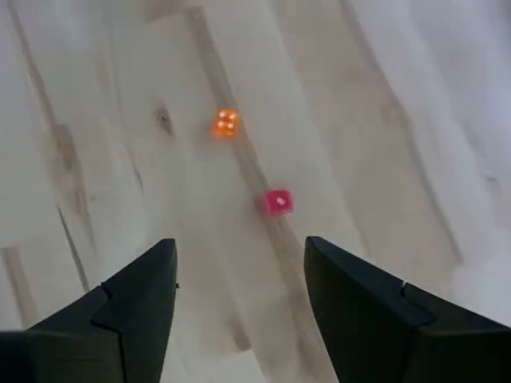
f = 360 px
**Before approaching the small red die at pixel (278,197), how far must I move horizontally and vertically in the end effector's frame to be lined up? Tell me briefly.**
You'd move 2.8cm to the right and 2.2cm down.

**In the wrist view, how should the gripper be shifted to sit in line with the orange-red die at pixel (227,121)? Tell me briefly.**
Approximately 0.3cm to the left and 2.1cm up.

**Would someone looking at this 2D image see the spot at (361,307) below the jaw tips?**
Yes.

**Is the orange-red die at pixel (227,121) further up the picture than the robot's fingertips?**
Yes.

